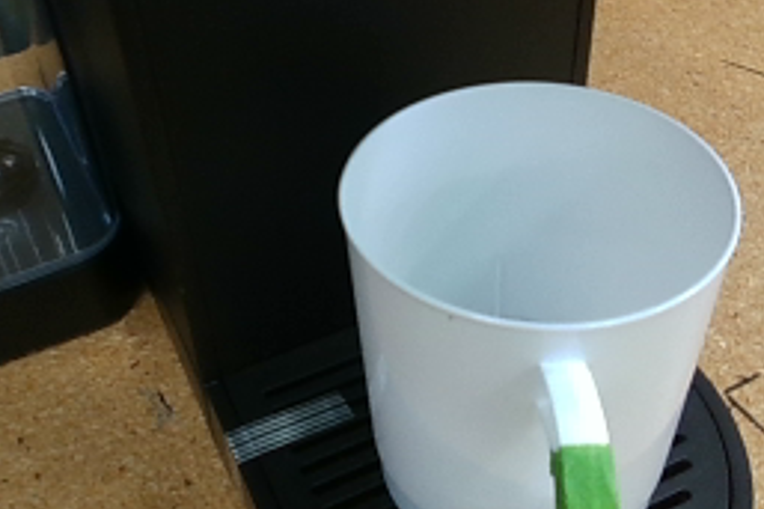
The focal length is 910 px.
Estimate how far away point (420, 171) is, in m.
0.206
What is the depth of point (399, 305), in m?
0.158
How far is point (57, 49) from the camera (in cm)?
25.9
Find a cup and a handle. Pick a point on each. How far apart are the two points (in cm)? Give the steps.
Cup: pixel (542, 230), depth ≈ 21.6 cm
Handle: pixel (584, 459), depth ≈ 13.4 cm
Difference in the image plane ≈ 3.4 cm
Depth difference = 21.6 − 13.4 = 8.2 cm
Distance = √(difference in the image plane² + depth difference²) = √(3.4² + 8.2²) = 8.9 cm
